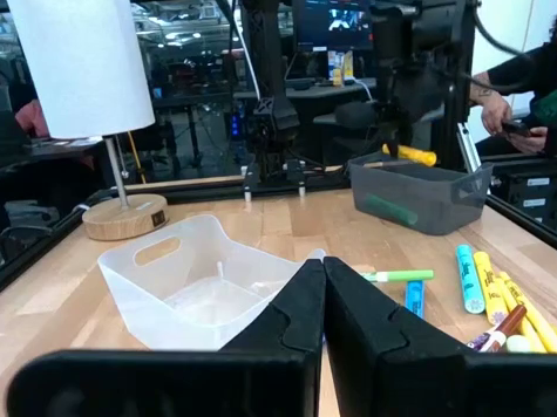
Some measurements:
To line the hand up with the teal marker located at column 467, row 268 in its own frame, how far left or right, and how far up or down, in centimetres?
right 19 / down 15
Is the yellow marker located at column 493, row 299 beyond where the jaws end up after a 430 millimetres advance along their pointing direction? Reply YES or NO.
NO.
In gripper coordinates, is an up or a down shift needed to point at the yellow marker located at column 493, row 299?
down
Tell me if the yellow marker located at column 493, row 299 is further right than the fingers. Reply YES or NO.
YES.
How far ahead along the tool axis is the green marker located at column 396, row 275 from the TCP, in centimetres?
27
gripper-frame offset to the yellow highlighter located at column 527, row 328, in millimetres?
right 202 / down 159 / forward 185
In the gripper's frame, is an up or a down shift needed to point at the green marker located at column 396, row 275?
down
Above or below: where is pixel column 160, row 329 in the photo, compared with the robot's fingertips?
Below.
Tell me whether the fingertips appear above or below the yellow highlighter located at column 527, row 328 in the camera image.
Above.
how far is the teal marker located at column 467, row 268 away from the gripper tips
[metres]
0.37
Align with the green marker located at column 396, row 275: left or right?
right
